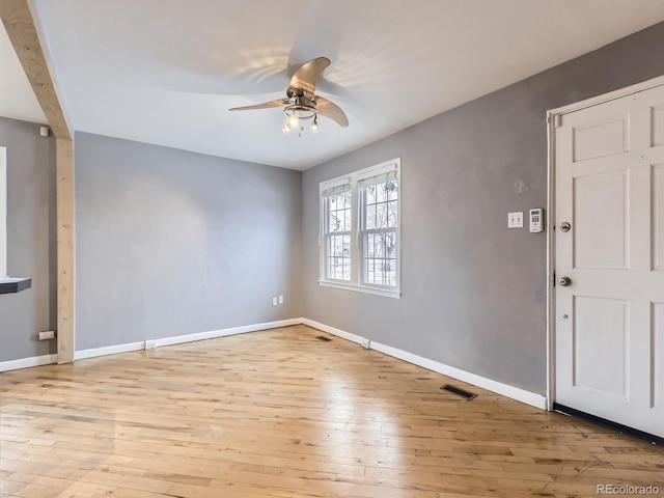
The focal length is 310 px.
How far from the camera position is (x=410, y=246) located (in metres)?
3.31

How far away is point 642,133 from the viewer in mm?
1870

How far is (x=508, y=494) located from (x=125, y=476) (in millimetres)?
1917

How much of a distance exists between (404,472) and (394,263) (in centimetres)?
223

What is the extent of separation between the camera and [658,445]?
181 centimetres

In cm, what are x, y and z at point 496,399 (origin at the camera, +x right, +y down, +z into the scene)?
(130, 119, 243)

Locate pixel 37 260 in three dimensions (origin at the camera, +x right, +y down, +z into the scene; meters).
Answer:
(-3.01, 0.12, 3.15)

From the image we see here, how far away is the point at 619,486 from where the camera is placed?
1514 mm

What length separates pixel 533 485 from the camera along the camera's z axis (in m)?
1.53

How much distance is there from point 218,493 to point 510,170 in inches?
112

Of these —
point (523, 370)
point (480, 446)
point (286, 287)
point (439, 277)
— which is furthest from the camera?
point (286, 287)

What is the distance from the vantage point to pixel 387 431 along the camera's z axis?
6.54 feet

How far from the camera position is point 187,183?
4020 millimetres

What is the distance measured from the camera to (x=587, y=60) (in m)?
2.06

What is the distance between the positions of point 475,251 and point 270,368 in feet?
7.42

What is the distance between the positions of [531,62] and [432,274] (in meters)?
1.85

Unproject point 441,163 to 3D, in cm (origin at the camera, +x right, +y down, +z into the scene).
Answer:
(106, -83, 299)

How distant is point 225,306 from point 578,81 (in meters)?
4.35

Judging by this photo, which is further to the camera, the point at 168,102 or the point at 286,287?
the point at 286,287

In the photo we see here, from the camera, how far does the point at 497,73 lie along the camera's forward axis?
229cm

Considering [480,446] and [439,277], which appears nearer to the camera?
[480,446]

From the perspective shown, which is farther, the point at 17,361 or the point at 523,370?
the point at 17,361

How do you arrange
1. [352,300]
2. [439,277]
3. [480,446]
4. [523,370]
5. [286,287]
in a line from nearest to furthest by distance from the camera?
1. [480,446]
2. [523,370]
3. [439,277]
4. [352,300]
5. [286,287]
